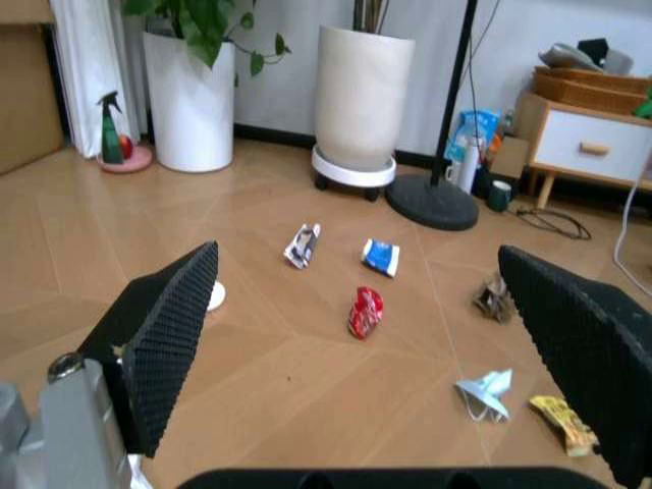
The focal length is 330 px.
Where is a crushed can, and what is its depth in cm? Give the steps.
Position in the image: (366, 312)
Opposite edges: (351, 309), (382, 318)
Span in pixels = sqrt((382 - 351)^2 + (318 - 309)^2) = 32 px
True span: about 8.2 cm
Distance = focal length * true span / span in pixels = 330 * 8.2 / 32 = 84.6 cm
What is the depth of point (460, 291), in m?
1.04
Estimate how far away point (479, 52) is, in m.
1.68
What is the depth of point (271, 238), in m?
1.14
